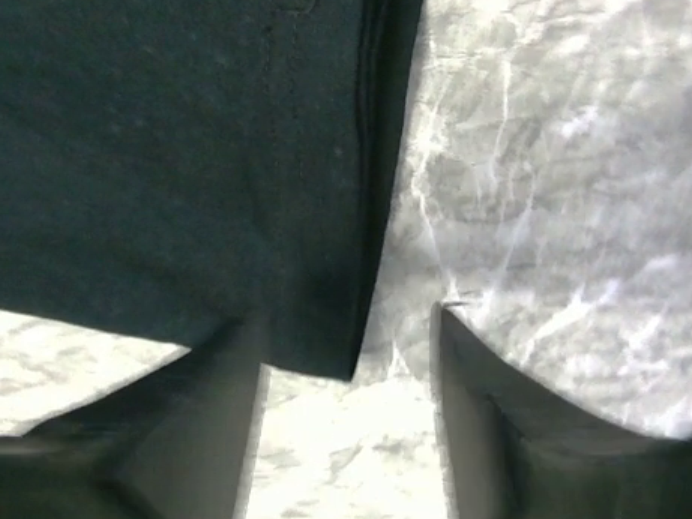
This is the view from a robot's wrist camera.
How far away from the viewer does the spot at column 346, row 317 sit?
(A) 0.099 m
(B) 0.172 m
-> (B)
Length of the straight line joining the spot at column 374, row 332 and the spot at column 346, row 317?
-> 0.011 m
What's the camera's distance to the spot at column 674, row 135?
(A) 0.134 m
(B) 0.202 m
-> (A)
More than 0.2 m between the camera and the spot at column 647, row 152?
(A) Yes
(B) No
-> (B)
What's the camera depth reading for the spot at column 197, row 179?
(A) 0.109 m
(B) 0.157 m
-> (B)
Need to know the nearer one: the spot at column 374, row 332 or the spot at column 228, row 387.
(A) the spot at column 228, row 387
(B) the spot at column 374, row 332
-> (A)
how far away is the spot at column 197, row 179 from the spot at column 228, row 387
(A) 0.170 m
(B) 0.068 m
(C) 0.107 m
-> (B)
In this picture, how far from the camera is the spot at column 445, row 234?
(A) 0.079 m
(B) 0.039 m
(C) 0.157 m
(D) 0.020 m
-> (C)
